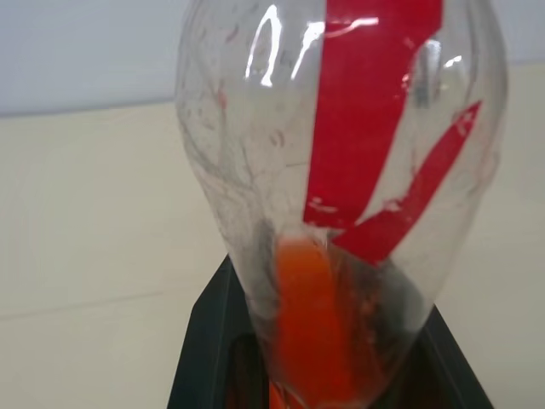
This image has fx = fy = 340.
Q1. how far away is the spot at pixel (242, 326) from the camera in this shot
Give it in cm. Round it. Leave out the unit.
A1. 6

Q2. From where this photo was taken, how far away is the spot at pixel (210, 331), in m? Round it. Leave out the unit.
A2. 0.06

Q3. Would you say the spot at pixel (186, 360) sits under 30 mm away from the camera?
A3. no

